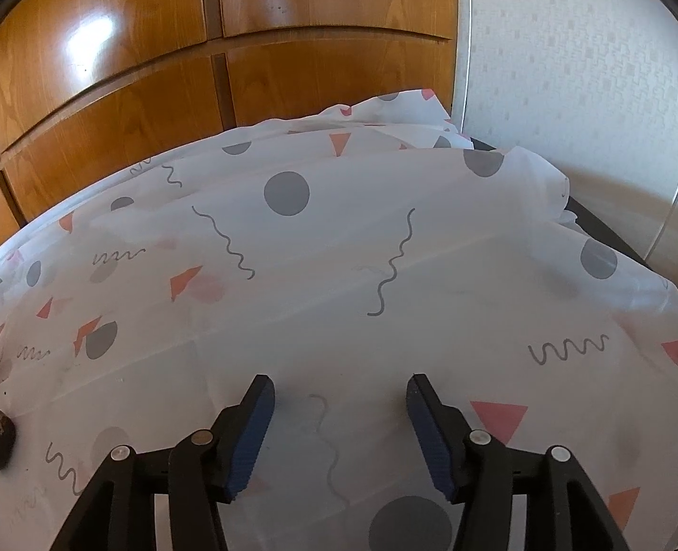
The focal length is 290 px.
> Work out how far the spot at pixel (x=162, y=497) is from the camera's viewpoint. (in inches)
3.0 in
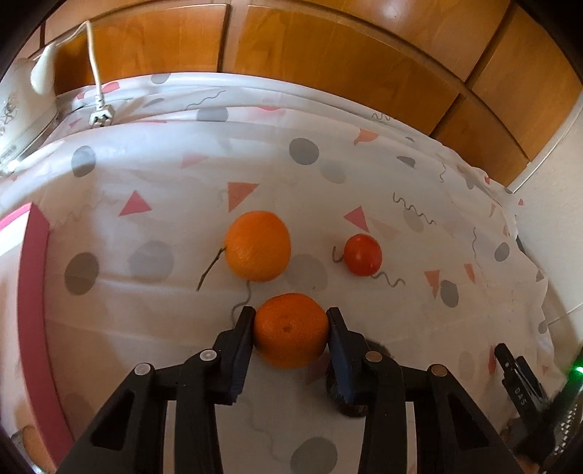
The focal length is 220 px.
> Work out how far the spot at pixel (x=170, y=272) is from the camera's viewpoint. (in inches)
4.8 in
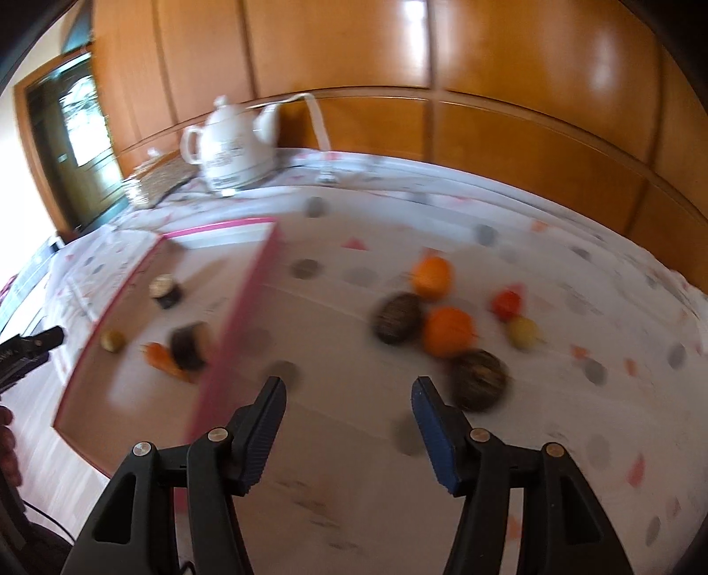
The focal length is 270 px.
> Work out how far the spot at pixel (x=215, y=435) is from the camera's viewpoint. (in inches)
2.5 in
